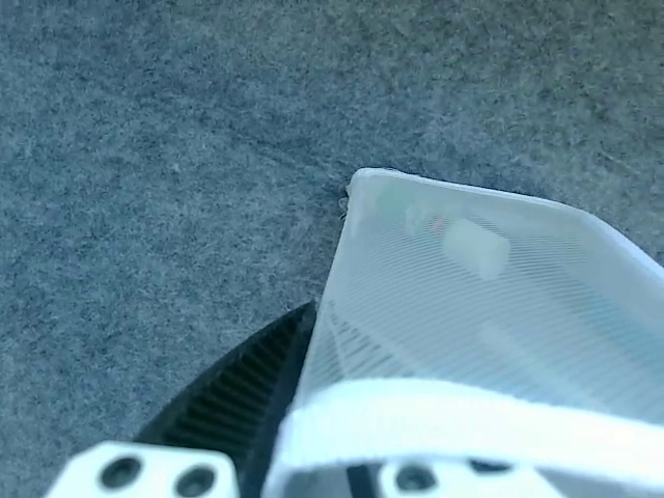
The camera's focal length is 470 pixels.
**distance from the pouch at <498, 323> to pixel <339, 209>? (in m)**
About 0.093 meters apart.

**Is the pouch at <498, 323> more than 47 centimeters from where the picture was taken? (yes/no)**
no

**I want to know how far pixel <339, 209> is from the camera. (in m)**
Depth: 0.235 meters.

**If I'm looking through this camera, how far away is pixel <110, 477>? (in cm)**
That's 7.4 centimeters.

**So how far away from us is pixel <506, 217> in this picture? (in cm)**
It's 23.2 centimeters away.

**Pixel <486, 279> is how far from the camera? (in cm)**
The camera is 22.2 centimeters from pixel <486, 279>.

